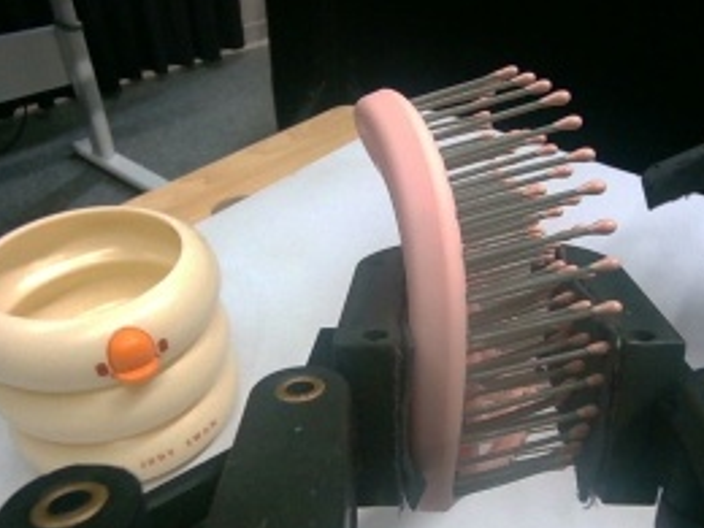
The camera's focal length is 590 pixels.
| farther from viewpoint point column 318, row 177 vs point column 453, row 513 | Point column 318, row 177. |
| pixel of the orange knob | column 136, row 353 |
